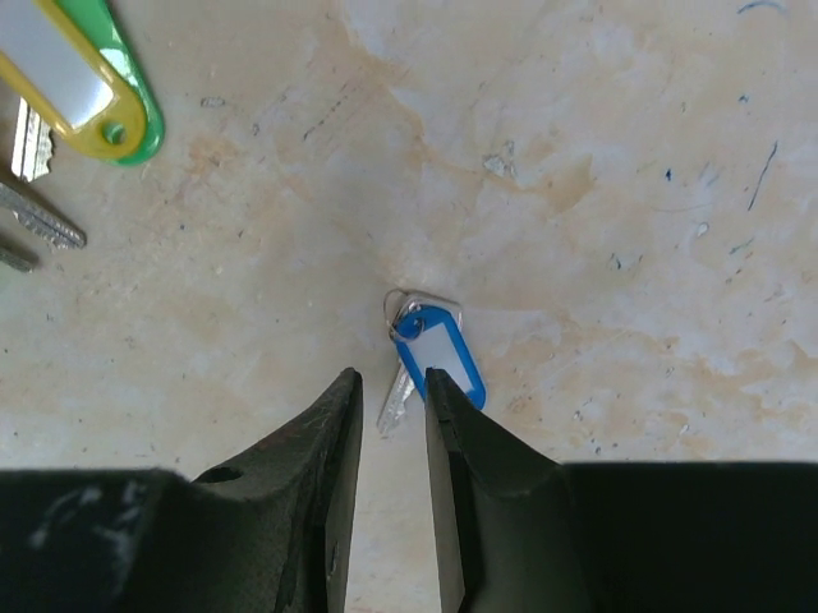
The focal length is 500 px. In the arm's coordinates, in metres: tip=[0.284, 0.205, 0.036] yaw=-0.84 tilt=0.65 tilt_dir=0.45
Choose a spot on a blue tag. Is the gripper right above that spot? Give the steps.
Blue tag: pixel (430, 341)
Where the gripper would land: (382, 352)
Gap right in the image ≈ 0.016 m
Gap up in the image ≈ 0.003 m
Image right, in the arm's axes = (cos(yaw), sin(yaw)) = (cos(-0.84), sin(-0.84)) = (0.667, -0.745)
Image up, in the arm's axes = (-sin(yaw), cos(yaw)) = (0.745, 0.667)
Move = gap right × image right + gap up × image up = 0.016 × (0.667, -0.745) + 0.003 × (0.745, 0.667) = (0.013, -0.010) m
Goal = tip + move = (0.284, 0.205) + (0.013, -0.010) = (0.297, 0.195) m
Distance to move = √(0.013² + (-0.010)²) = 0.016 m
Lined up (within 0.02 m)? 0.016 < 0.02, so yes
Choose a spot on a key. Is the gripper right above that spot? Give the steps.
Key: pixel (32, 153)
Where the gripper would land: (382, 352)
Gap right in the image ≈ -0.095 m
Gap up in the image ≈ 0.063 m
Image right, in the arm's axes = (cos(yaw), sin(yaw)) = (cos(-0.84), sin(-0.84)) = (0.667, -0.745)
Image up, in the arm's axes = (-sin(yaw), cos(yaw)) = (0.745, 0.667)
Move = gap right × image right + gap up × image up = -0.095 × (0.667, -0.745) + 0.063 × (0.745, 0.667) = (-0.016, 0.113) m
Goal = tip + move = (0.284, 0.205) + (-0.016, 0.113) = (0.268, 0.318) m
Distance to move = √((-0.016)² + 0.113²) = 0.114 m
Lined up (within 0.02 m)? 0.114 ≥ 0.02, so no
